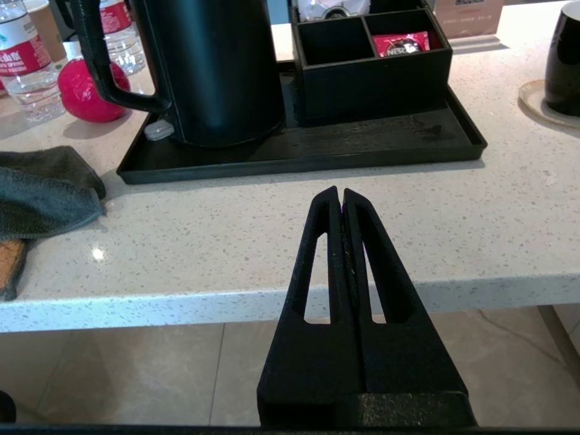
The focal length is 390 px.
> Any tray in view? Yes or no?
Yes.
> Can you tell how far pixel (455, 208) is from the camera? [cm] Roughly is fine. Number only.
34
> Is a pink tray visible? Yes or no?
No.
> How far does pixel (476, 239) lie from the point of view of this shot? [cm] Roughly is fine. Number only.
31
